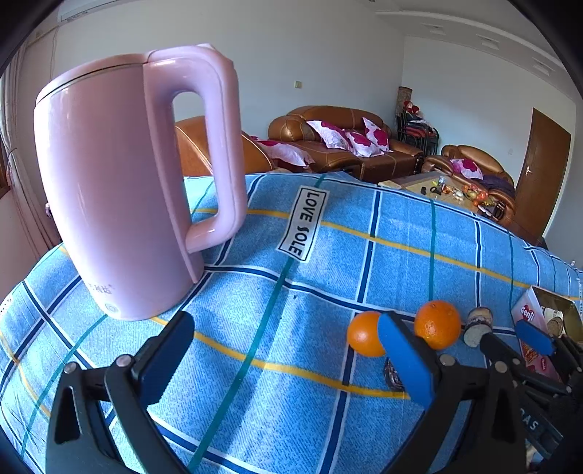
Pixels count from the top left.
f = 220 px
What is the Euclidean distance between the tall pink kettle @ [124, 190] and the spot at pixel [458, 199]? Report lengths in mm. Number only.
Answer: 1851
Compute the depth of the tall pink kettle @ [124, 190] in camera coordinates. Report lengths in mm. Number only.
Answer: 118
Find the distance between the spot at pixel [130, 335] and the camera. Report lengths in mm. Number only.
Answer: 155
